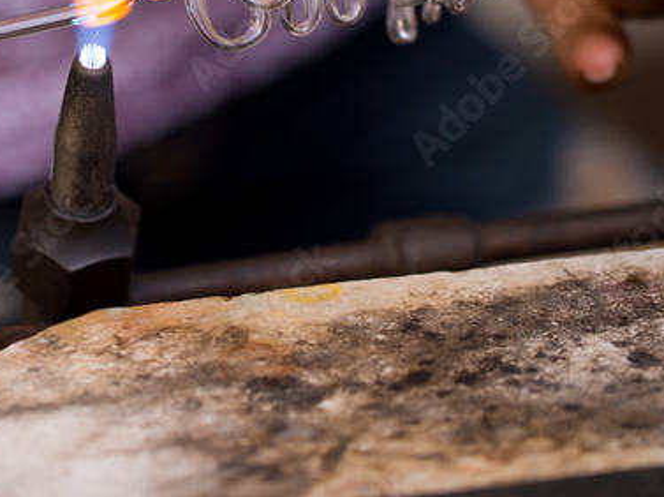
depth of the dark metal tool at [78, 208] = 40.9 centimetres
Distance (the torch nozzle at [87, 140], the dark metal tool at [78, 208]) = 1.8 centimetres
closer: the spot at pixel [455, 274] or the spot at pixel [117, 455] = The spot at pixel [117, 455]
the torch nozzle at [87, 140] camera range = 40.0 centimetres
straight-line distance the spot at pixel [117, 455] to the spot at pixel [383, 392] = 5.9 centimetres
the spot at pixel [383, 392] distance to camera = 39.2 centimetres
lens-to-spot at pixel [145, 434] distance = 37.9 centimetres
